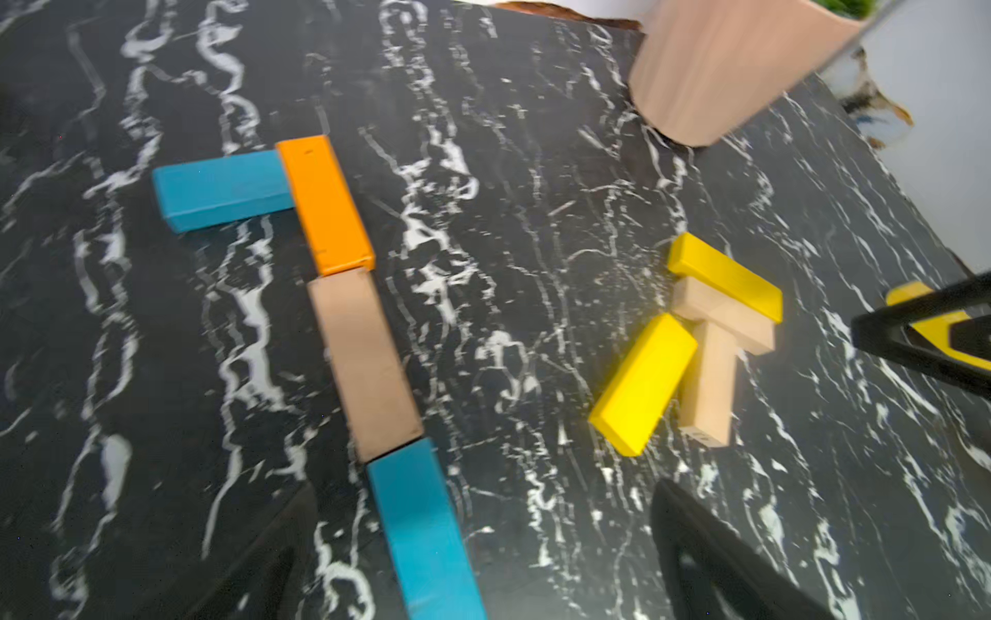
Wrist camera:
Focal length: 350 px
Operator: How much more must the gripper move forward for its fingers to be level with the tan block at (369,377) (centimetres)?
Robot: About 7 centimetres.
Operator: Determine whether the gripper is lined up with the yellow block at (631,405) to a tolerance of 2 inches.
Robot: No.
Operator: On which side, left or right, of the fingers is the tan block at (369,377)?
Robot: Left.
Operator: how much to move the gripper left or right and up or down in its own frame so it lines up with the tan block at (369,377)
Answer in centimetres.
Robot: 6 centimetres to the left; 2 centimetres down.
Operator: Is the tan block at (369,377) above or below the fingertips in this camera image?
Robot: Above.
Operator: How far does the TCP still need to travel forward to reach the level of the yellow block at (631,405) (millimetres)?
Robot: About 93 millimetres.
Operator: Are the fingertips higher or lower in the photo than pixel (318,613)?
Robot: Higher.
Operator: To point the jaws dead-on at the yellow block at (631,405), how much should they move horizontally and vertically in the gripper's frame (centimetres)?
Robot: 9 centimetres to the right; 5 centimetres down.
